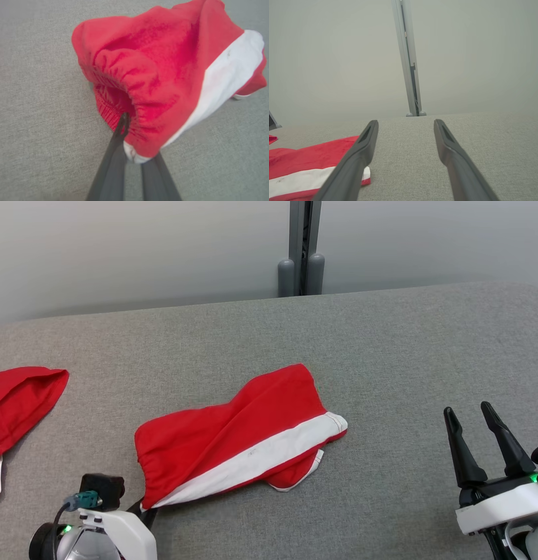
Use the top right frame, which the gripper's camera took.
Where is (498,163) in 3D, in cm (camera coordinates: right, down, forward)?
(16.6, 11.0, 23.8)

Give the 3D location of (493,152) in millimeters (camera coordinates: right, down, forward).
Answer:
(173, 100, 262)

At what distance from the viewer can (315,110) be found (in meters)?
0.850

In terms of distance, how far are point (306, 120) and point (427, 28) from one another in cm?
92.1

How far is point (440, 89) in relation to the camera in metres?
0.694

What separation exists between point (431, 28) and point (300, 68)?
2.357ft

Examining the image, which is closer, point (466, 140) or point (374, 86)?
point (466, 140)

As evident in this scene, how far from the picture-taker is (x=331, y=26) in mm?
628

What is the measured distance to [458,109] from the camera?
2.380 ft

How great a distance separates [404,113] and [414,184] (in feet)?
1.820

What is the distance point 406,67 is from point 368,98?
275 millimetres

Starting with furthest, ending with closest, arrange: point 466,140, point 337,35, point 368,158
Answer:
point 337,35
point 466,140
point 368,158

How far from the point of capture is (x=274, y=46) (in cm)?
70.4

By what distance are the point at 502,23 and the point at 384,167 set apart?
67.0cm

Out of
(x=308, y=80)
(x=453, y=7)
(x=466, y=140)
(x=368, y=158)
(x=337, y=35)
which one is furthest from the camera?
(x=308, y=80)

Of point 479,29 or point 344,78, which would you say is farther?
point 344,78

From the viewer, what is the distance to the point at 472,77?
2.112ft

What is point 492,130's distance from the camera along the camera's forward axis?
326 mm

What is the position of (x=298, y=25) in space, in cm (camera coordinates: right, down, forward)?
(-50.8, -36.5, 64.3)

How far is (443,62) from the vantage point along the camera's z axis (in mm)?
636

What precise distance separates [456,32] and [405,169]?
56.9 centimetres

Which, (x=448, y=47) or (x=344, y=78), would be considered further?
(x=344, y=78)

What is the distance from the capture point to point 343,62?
69.5 cm
